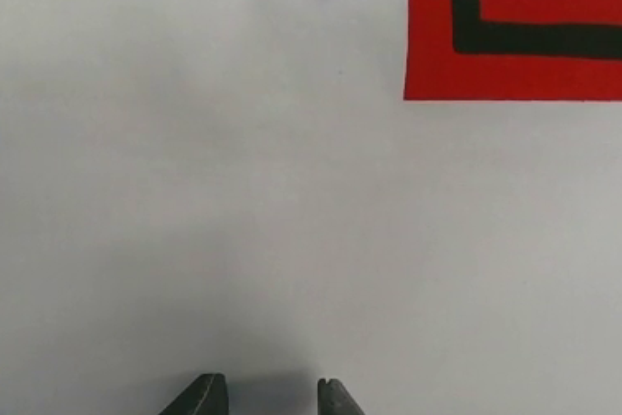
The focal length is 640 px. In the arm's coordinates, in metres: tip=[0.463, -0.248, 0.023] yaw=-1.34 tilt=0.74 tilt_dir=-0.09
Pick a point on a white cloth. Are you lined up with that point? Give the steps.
White cloth: at (81, 175)
Spot straight below the gripper: (261, 378)
Error right in the picture ≈ -0.039 m
Error up in the picture ≈ 0.048 m
Picture right, in the arm's axes = (cos(yaw), sin(yaw)) = (cos(-1.34), sin(-1.34)) = (0.229, -0.973)
Picture up, in the arm's axes = (-sin(yaw), cos(yaw)) = (0.973, 0.229)
Move = error right · picture right + error up · picture up = -0.039 · (0.229, -0.973) + 0.048 · (0.973, 0.229) = (0.038, 0.049) m
Goal = tip + move = (0.463, -0.248) + (0.038, 0.049) = (0.501, -0.199) m
Length of the move = √(0.038² + 0.049²) = 0.062 m
Lined up (within 0.02 m)? 0.062 ≥ 0.02, so no
